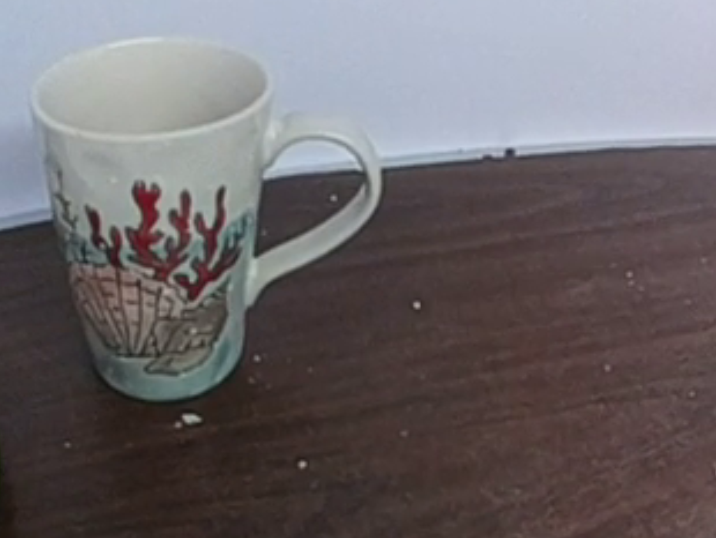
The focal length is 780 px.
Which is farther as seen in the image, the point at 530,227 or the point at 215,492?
the point at 530,227

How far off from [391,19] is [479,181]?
124 mm

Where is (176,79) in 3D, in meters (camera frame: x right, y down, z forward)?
(-0.078, -0.081, 0.321)

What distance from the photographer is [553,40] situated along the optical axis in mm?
552

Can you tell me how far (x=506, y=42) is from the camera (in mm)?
540

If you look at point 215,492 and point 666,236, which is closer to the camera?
point 215,492

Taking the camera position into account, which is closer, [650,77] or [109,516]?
[109,516]

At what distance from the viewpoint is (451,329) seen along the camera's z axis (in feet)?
1.313

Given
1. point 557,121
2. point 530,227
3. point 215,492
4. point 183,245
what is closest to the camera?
point 183,245

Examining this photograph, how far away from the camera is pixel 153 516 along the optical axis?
0.965 ft

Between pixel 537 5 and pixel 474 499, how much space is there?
0.365 meters

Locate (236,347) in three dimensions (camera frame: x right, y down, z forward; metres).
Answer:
(-0.056, 0.035, 0.354)

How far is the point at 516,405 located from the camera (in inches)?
14.25

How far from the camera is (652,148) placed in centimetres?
60.9

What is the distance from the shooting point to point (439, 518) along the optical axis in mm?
307

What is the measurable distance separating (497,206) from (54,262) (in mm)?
276

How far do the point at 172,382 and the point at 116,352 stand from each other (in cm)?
2.9

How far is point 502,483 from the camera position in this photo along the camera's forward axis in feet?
1.060

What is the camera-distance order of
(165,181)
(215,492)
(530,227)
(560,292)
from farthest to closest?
(530,227), (560,292), (215,492), (165,181)

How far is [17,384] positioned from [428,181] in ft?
0.954

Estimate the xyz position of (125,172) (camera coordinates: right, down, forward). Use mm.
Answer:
(-79, -34, 259)

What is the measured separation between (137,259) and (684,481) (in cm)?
26.2

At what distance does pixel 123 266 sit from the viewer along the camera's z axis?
286 mm
